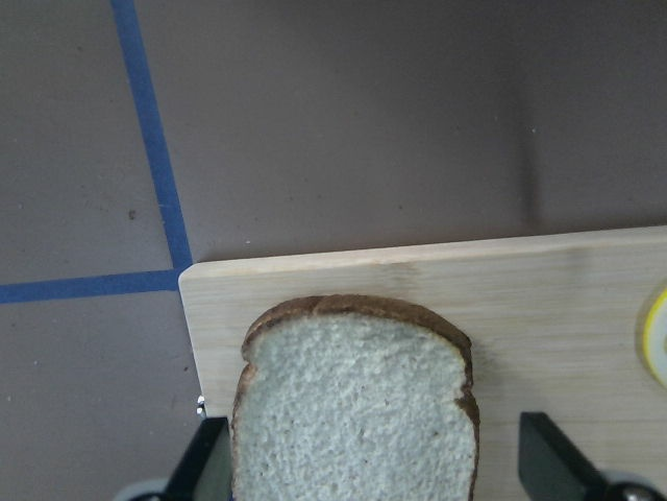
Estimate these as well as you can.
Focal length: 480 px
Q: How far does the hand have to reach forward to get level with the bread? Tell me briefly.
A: Still 3.0 cm.
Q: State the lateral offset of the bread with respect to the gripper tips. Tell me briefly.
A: Estimate: 0.4 cm to the left.
